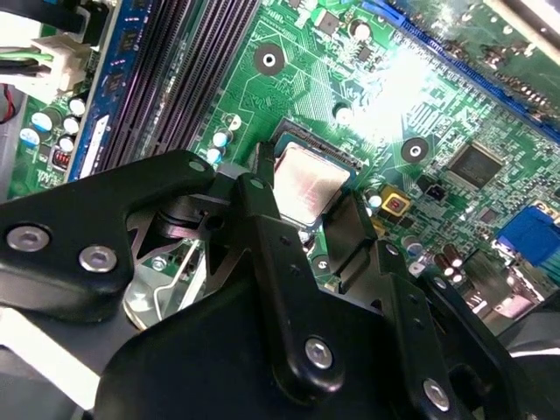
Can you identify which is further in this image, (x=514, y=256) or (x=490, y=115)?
(x=514, y=256)

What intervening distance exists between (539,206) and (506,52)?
11.7cm

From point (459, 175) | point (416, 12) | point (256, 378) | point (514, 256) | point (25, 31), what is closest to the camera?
point (256, 378)

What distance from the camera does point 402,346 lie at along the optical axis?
0.249 ft

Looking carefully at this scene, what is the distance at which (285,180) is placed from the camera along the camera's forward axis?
15.0cm

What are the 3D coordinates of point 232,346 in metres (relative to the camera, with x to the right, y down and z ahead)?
(-0.009, 0.025, 0.064)

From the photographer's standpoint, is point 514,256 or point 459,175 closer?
point 459,175

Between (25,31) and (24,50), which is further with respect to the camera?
(25,31)

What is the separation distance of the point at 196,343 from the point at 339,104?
116 mm

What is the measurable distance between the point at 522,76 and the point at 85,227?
0.115 meters

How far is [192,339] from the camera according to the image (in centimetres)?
6.1

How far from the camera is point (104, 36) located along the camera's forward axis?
12.4 cm

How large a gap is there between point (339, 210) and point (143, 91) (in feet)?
0.314

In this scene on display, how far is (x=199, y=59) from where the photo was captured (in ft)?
0.441

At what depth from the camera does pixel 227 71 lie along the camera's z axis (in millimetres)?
139

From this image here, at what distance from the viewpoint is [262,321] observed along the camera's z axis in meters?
0.071

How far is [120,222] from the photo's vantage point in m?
0.075

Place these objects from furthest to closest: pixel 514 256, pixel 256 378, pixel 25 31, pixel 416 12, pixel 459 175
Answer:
pixel 514 256, pixel 459 175, pixel 25 31, pixel 416 12, pixel 256 378

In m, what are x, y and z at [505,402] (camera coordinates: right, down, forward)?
(0.055, 0.048, 0.084)

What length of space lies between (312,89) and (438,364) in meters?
0.109

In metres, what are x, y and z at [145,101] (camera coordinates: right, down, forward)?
(-0.054, -0.043, 0.139)

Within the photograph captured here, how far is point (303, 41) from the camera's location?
0.438 feet

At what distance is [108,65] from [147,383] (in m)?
0.100
